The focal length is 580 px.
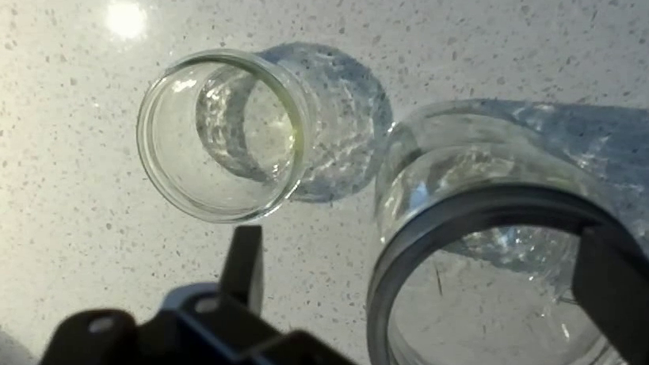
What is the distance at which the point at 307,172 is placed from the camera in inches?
13.55

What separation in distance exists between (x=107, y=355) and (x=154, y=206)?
27.2 cm

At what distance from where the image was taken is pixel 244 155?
0.344 meters

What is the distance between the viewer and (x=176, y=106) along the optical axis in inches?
13.37

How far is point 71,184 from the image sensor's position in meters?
0.363

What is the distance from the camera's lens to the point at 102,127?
1.147ft

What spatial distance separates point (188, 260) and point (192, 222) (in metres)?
0.027

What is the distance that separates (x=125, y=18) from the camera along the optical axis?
33.0 cm

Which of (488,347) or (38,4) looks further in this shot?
(488,347)

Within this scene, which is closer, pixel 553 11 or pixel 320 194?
pixel 553 11

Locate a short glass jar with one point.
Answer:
(303, 131)

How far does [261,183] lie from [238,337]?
0.242m

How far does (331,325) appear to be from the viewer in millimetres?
371

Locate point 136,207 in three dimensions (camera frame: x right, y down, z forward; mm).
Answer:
(-118, 16, 362)

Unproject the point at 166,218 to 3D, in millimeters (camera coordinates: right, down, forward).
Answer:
(-100, 22, 362)

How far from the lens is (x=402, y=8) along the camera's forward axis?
0.312 m

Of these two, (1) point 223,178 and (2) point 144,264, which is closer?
(1) point 223,178

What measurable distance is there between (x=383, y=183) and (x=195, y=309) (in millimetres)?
231
